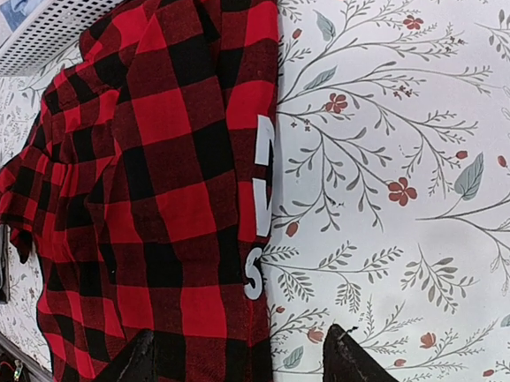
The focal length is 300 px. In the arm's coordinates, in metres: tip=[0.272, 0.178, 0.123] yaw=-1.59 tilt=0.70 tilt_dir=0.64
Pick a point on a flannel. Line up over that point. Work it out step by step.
Flannel: pixel (137, 185)
Where the gripper would land: (317, 276)
Gap right in the image ≈ -0.127 m
Gap up in the image ≈ 0.069 m
Image right, in the arm's axes = (cos(yaw), sin(yaw)) = (cos(-1.59), sin(-1.59)) = (-0.019, -1.000)
Image up, in the arm's axes = (-sin(yaw), cos(yaw)) = (1.000, -0.019)
Move = gap right × image right + gap up × image up = -0.127 × (-0.019, -1.000) + 0.069 × (1.000, -0.019) = (0.071, 0.126) m
Target = tip + move = (0.272, 0.178) + (0.071, 0.126) = (0.343, 0.304) m
Length of the move = √(0.071² + 0.126²) = 0.145 m
Already lined up (within 0.02 m)? 0.145 ≥ 0.02, so no
